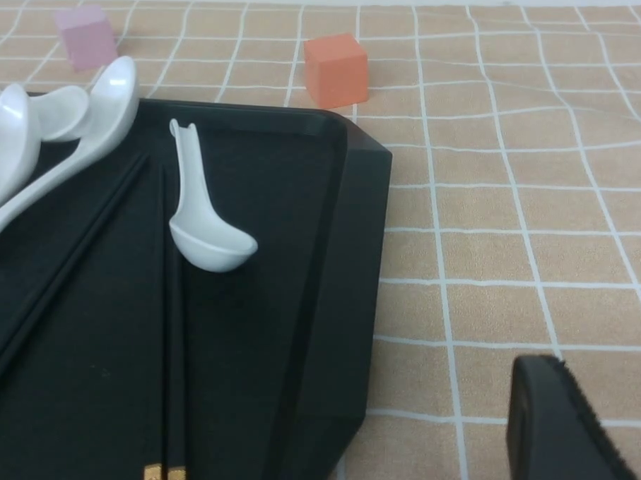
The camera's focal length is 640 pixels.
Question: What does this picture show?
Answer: A black tray holding white spoons and black chopsticks sits on a tan cloth with a white grid, with a pink block and an orange block behind it.

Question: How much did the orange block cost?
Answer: The photo can't tell me that.

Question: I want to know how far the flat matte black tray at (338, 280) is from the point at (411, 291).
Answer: about 54 millimetres

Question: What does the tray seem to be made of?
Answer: Probably black plastic.

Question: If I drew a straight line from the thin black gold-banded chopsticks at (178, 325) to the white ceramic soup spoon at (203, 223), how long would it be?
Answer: about 61 millimetres

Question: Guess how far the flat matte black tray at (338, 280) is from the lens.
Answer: about 293 millimetres

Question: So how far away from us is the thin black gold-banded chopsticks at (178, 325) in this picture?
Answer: about 308 millimetres

